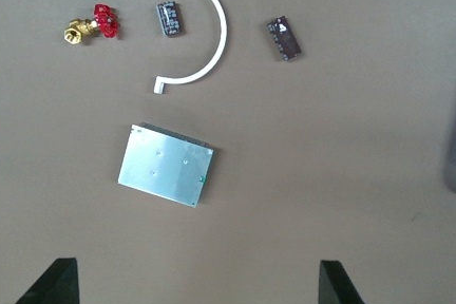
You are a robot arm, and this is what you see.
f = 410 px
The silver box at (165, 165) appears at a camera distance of 63.6 centimetres.
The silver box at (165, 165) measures 13.0 centimetres across.
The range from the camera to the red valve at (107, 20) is 59.7 centimetres.
